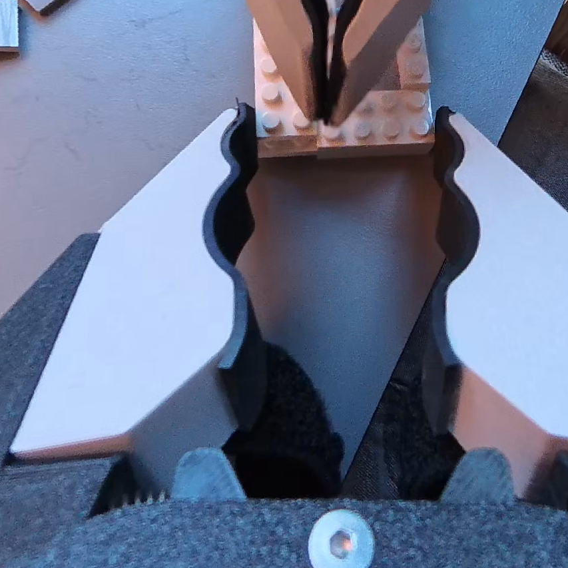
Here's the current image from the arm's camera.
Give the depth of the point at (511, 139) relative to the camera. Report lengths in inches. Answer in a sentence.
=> The point at (511, 139) is at a depth of 11.2 in.
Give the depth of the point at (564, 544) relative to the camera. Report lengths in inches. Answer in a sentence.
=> The point at (564, 544) is at a depth of 2.1 in.
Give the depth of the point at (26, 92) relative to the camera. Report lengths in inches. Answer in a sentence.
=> The point at (26, 92) is at a depth of 6.0 in.
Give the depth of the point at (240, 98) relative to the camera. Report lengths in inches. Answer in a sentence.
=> The point at (240, 98) is at a depth of 5.9 in.
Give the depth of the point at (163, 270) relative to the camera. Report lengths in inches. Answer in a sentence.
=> The point at (163, 270) is at a depth of 3.5 in.
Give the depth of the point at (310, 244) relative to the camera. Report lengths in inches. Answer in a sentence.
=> The point at (310, 244) is at a depth of 5.7 in.
